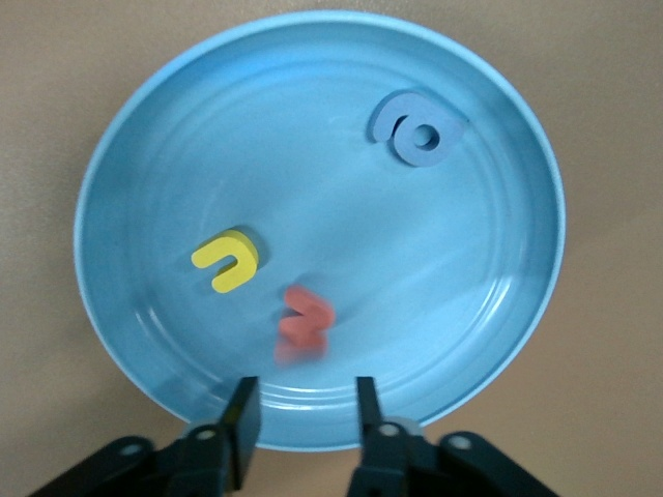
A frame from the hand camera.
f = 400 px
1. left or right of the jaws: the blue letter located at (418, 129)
My answer: right.
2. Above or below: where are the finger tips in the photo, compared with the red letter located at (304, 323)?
In the photo, the finger tips are below the red letter located at (304, 323).
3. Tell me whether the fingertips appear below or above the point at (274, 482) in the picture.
In the picture, the fingertips are above the point at (274, 482).
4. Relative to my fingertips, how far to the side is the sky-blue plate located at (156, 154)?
Roughly 2.1 inches to the left for the sky-blue plate located at (156, 154).
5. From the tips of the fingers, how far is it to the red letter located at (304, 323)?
About 1.5 inches.
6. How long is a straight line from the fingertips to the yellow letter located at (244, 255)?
The gap is 2.5 inches.
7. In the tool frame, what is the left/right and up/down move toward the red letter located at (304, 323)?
To line the gripper up with the red letter located at (304, 323) in its own frame, it should move 0.1 inches to the left and 0.8 inches up.
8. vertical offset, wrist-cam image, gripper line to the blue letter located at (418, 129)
You need 4.2 inches up.
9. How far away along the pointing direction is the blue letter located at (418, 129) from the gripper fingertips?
0.3 inches forward.
